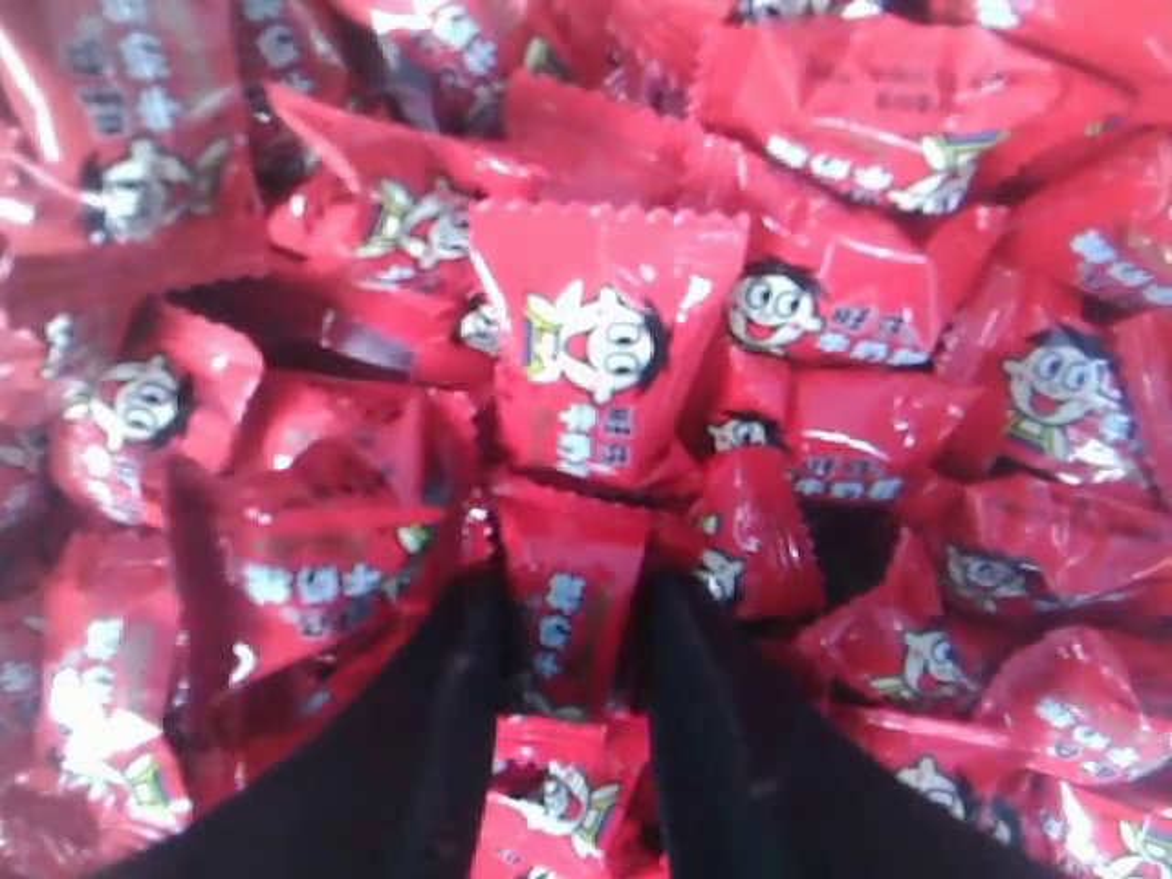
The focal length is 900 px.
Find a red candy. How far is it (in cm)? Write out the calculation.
Position in the image: (608, 319)
Opposite edges: (591, 480), (610, 209)
Size in pixels = sqrt((610 - 591)**2 + (480 - 209)**2) = 272 px
Actual size ~ 3.3 cm
Distance from the camera = focal length * actual size / size in pixels = 900 * 3.3 / 272 = 10.9 cm
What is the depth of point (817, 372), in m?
0.115
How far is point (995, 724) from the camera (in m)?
0.120
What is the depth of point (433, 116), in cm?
10.6
